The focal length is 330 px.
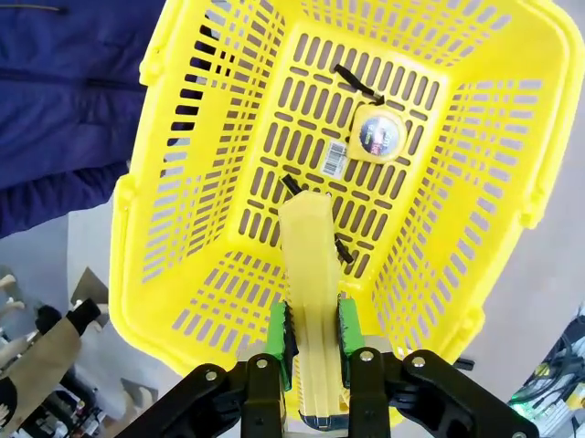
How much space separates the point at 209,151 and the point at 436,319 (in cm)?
23.7

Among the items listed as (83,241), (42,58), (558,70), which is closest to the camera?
(558,70)

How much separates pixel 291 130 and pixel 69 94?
26.5 cm

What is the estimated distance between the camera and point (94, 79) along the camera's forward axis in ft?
1.04

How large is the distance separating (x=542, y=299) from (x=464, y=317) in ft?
1.00

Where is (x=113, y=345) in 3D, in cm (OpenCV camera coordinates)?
(-114.6, 69.7, 177.6)

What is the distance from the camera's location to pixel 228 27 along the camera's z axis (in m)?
0.22

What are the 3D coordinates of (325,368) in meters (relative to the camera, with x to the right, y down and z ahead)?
(0.014, 0.066, 0.152)

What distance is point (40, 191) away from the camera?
1.281 ft

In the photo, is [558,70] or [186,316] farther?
[186,316]

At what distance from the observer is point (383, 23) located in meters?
0.25

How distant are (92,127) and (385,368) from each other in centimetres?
42.2

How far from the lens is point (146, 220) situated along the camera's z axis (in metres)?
0.23

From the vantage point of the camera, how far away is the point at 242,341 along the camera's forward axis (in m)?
0.28

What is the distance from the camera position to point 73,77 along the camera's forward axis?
285mm

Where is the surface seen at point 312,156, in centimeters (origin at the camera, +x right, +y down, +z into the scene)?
(1.8, -8.8, 36.4)

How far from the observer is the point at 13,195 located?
0.34 m

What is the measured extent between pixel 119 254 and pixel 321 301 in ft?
0.54

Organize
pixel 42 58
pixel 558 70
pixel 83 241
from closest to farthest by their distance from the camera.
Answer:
pixel 558 70 < pixel 42 58 < pixel 83 241

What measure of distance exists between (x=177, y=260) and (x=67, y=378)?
2690 millimetres

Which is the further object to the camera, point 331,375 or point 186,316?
point 186,316

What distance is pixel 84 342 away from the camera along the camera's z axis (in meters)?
1.83
